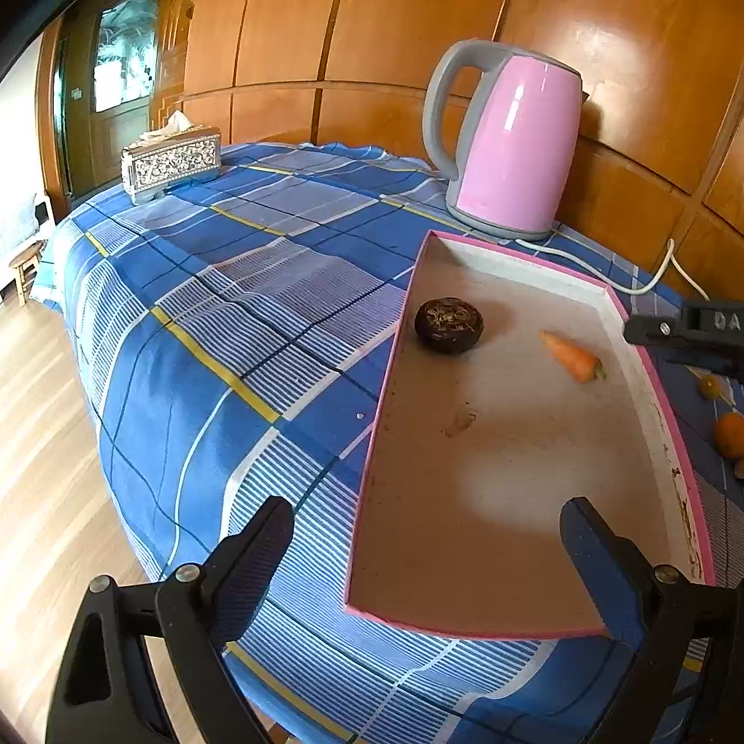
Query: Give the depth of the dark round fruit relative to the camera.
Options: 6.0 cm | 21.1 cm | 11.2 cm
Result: 21.1 cm
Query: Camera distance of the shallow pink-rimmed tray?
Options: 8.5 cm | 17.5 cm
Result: 17.5 cm
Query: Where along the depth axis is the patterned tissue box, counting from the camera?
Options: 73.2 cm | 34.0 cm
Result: 34.0 cm
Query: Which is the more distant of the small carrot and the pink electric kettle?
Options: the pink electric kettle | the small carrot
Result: the pink electric kettle
